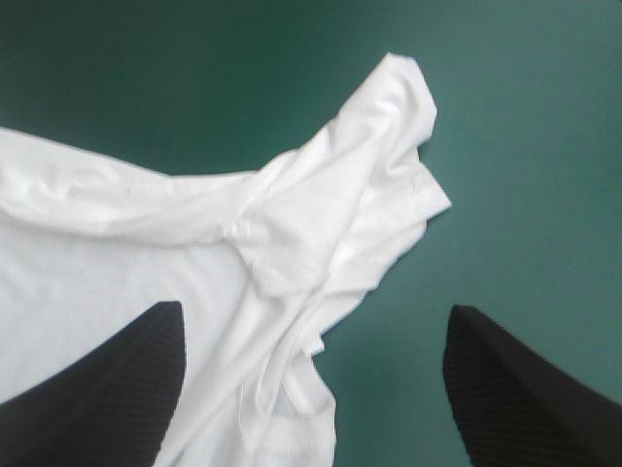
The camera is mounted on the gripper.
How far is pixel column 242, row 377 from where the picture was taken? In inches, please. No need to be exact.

About 14 inches

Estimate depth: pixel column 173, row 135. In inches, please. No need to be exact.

About 17 inches

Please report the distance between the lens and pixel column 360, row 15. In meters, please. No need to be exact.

About 0.44 meters

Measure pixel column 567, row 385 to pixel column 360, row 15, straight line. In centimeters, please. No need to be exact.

About 41 centimeters

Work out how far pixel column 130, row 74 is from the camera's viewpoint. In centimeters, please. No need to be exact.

About 44 centimeters

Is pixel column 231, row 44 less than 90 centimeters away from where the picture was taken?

Yes

